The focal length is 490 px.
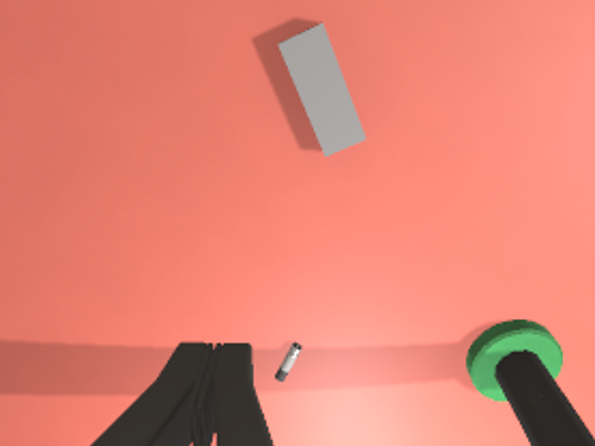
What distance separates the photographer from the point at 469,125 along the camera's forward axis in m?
0.40

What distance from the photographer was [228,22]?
1.222 feet

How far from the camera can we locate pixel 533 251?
435 mm

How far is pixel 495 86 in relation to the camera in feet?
1.26

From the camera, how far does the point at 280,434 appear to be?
1.699ft

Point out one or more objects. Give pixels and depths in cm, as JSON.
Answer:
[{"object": "block", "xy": [323, 88], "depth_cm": 36.9}, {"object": "battery", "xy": [288, 361], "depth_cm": 46.9}]

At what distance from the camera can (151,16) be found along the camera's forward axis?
14.65 inches

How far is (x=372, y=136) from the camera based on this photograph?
1.312ft
